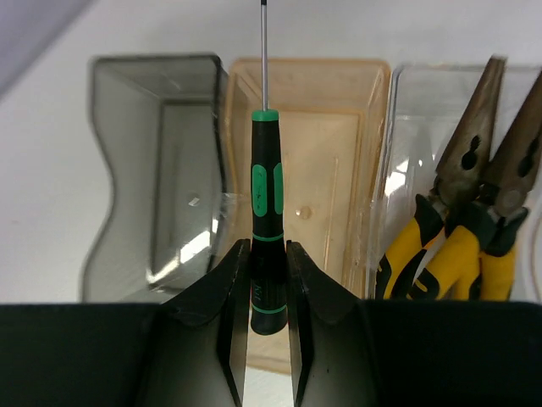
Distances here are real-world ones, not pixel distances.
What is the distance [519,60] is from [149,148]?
0.249 metres

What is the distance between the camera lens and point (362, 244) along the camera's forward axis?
0.591 feet

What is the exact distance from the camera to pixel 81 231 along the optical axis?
26.9 centimetres

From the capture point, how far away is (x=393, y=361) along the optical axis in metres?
0.030

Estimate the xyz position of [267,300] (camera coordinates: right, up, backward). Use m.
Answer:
(0.000, -0.042, -0.142)

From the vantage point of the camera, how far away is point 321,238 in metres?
0.227

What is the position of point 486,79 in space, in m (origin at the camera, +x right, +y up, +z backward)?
(0.096, 0.054, -0.144)

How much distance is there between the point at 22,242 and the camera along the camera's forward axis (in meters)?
0.282

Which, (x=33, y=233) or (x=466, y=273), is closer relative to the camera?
(x=466, y=273)

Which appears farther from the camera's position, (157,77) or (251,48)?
(251,48)

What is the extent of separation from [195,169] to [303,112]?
0.088 meters

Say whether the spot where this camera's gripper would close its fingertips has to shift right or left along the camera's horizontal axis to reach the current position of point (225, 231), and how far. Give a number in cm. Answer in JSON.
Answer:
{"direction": "left", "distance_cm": 2.5}

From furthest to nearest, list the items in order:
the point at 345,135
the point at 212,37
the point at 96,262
the point at 212,37, the point at 345,135, the point at 96,262

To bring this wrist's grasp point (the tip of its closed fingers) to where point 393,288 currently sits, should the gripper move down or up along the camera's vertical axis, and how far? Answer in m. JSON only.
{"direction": "down", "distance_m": 0.029}

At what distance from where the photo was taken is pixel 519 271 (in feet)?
0.664

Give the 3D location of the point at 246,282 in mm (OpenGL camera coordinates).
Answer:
(-7, -26, -108)

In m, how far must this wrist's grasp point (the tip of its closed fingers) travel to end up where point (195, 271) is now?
0.117

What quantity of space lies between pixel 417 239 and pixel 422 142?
0.235 ft

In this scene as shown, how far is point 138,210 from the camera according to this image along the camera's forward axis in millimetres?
236

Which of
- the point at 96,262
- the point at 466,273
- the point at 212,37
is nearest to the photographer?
the point at 466,273

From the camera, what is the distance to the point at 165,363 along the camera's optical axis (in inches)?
1.61

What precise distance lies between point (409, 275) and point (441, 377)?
0.170 meters

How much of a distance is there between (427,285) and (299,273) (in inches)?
3.65

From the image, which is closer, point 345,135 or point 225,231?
point 225,231

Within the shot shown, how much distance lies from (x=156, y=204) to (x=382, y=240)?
0.165 metres

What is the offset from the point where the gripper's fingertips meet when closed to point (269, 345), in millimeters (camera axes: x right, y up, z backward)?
(1, -59, -37)

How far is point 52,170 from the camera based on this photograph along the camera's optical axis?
0.275m
